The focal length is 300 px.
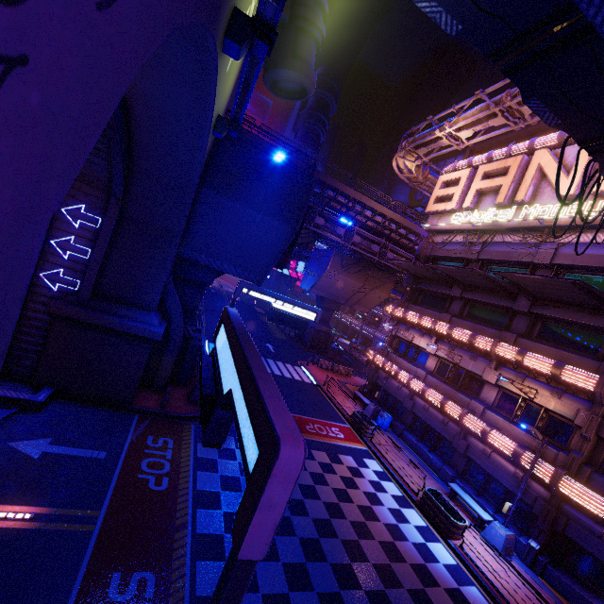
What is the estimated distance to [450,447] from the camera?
20.1 metres

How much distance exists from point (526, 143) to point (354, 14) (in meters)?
63.0

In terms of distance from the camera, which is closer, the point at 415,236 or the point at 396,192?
the point at 415,236

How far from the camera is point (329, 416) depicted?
2255 cm

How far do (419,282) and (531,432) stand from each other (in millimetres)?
14880

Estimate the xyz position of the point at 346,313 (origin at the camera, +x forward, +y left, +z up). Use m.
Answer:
(71.62, -10.63, -2.80)

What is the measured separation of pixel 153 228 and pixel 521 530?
913 inches

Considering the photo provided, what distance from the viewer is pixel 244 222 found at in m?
15.0

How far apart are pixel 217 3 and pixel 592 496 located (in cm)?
1984

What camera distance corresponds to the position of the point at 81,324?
13039 mm

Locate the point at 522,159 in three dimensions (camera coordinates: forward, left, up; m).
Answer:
(19.59, -14.30, 9.28)

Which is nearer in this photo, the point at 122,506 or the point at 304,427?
the point at 122,506

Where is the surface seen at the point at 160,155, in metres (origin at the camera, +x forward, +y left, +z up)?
(11.28, 5.27, 5.48)

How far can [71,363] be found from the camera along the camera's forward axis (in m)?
13.2

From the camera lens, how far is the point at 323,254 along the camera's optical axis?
4053cm

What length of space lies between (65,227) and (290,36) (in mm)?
12783

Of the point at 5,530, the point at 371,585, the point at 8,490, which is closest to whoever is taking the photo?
the point at 5,530

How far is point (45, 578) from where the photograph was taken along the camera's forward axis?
23.2 ft

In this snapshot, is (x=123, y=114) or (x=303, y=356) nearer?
(x=123, y=114)

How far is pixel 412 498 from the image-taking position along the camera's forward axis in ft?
52.2

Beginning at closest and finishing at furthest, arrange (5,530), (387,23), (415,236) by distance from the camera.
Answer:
1. (5,530)
2. (415,236)
3. (387,23)

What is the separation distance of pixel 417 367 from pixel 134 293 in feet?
67.5

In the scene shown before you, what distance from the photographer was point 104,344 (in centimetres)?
1347
